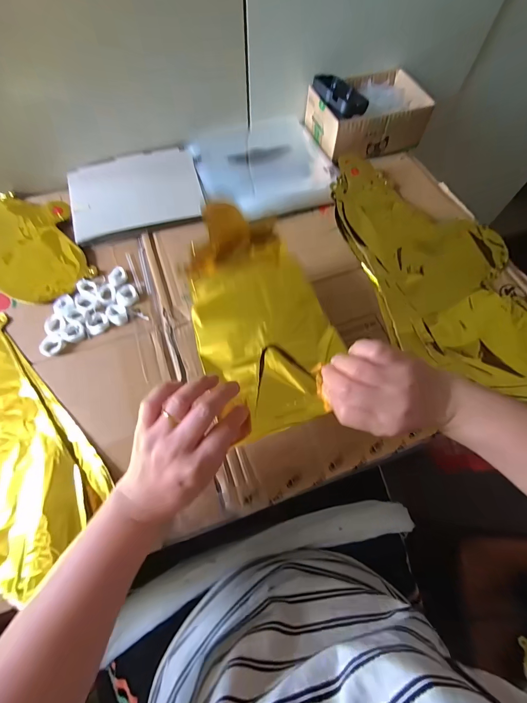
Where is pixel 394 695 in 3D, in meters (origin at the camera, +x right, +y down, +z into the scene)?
(0.088, 0.232, 0.204)

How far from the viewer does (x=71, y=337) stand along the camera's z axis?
398 millimetres

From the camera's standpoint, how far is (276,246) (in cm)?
35.3

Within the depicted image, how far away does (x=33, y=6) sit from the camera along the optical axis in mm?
437

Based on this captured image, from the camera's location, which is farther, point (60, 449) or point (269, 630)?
point (60, 449)

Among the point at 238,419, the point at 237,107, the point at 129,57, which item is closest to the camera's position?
the point at 238,419

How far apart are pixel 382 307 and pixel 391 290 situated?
0.031 metres

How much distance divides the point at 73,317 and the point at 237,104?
0.541 metres

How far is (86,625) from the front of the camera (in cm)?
22.9

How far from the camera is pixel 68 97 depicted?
500 millimetres

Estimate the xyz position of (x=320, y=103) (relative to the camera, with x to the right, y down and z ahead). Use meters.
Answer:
(0.098, -0.427, 0.520)

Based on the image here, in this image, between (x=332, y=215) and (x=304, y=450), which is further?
(x=332, y=215)

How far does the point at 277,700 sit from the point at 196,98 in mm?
846

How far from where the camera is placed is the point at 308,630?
0.301m

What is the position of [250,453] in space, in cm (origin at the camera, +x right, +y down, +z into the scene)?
(-1.5, 11.8, 34.9)

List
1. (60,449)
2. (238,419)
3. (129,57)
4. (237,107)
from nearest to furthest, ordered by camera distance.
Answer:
1. (238,419)
2. (60,449)
3. (129,57)
4. (237,107)

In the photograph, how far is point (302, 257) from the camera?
1.541 feet

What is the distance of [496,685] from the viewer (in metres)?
0.228

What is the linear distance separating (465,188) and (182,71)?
1191 millimetres

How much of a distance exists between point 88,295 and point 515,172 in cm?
142.3

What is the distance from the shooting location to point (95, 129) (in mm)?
533

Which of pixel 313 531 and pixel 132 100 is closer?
pixel 313 531

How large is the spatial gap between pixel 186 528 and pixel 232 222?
337 mm
